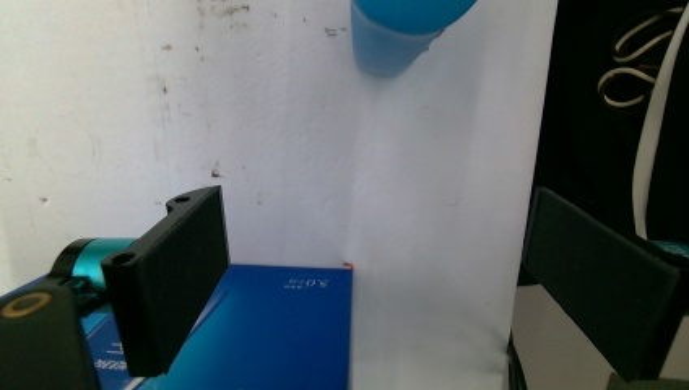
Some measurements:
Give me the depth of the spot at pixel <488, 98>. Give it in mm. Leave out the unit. 270
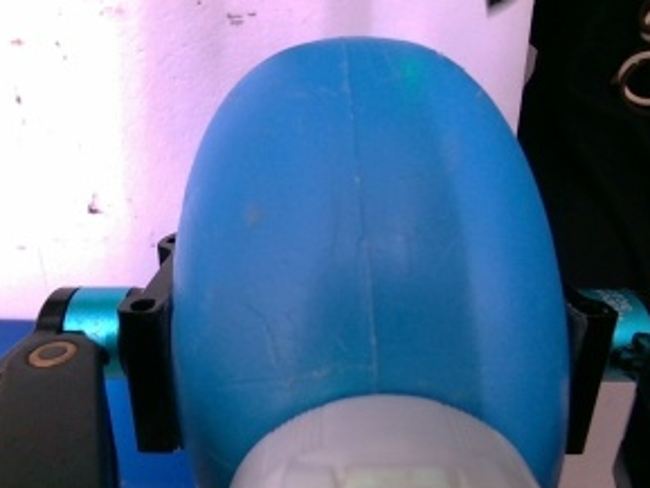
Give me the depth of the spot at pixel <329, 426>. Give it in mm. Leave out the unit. 60
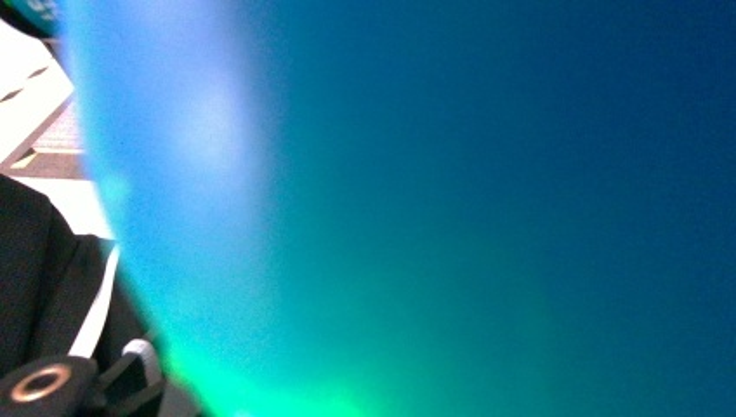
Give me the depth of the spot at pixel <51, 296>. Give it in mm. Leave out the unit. 296
